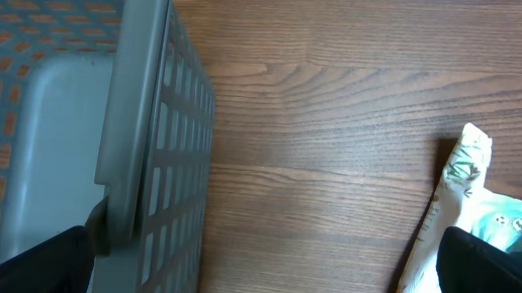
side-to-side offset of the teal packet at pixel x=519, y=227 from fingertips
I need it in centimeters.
26 cm right
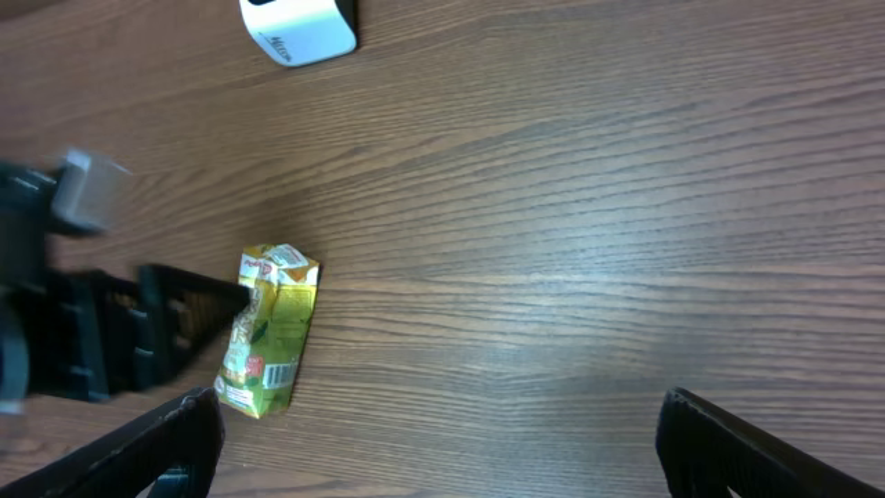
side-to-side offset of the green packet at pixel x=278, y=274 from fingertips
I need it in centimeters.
13 cm left
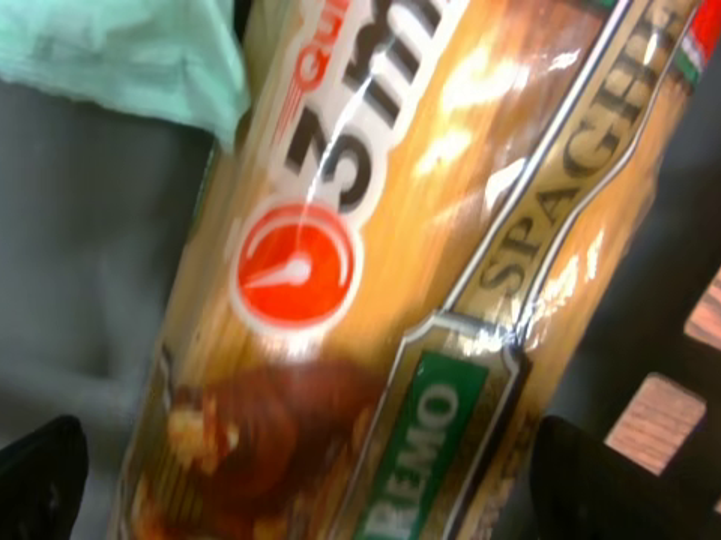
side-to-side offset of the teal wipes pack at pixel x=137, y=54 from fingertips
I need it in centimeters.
3 cm left
